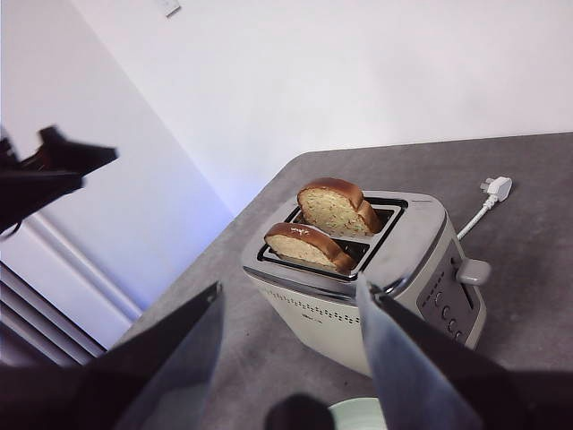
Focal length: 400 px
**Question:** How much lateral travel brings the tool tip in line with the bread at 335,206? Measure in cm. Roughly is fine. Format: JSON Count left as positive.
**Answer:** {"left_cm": -5}

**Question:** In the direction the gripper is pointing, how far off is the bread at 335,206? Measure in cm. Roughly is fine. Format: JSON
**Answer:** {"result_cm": 32}

